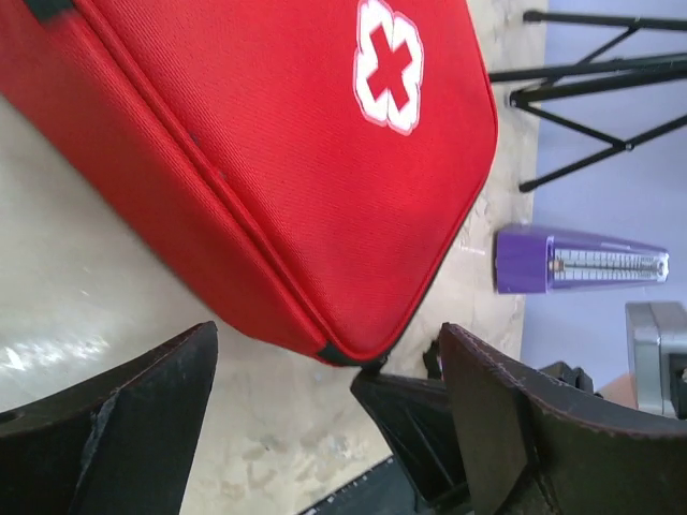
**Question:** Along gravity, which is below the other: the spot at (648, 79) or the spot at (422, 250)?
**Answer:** The spot at (422, 250).

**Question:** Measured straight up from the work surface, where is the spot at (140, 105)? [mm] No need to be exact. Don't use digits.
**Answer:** Eighty-eight millimetres.

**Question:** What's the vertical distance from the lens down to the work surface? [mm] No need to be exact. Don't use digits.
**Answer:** Two hundred twenty-four millimetres.

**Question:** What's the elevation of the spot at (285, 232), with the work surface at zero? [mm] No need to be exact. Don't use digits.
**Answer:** One hundred millimetres.

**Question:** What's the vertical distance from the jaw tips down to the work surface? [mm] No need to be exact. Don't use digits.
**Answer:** One hundred twenty-six millimetres.

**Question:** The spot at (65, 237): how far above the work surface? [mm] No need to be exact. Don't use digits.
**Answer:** Zero millimetres.

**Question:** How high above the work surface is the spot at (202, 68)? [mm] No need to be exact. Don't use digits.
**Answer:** Ninety-nine millimetres.

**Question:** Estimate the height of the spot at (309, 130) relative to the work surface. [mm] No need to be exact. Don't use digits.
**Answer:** One hundred two millimetres.

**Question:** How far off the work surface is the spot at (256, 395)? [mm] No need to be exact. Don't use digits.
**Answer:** Zero millimetres.

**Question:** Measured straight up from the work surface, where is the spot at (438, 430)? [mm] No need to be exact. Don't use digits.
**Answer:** One hundred twenty-three millimetres.

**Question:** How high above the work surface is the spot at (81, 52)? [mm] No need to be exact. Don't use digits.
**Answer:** Eighty-three millimetres.

